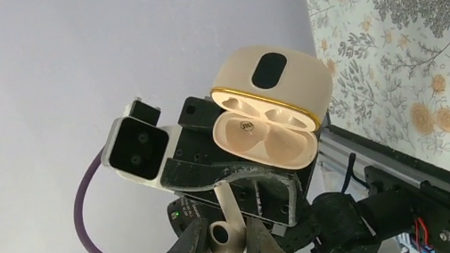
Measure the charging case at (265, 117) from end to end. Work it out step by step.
Real size ~ 5.4 cm
Edges: (254, 160), (283, 49)
Apparent size = sqrt((283 - 254)**2 + (160 - 49)**2) = 115 px
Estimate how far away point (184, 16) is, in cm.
69.0
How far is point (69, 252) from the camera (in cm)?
78.9
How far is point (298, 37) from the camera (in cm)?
74.2
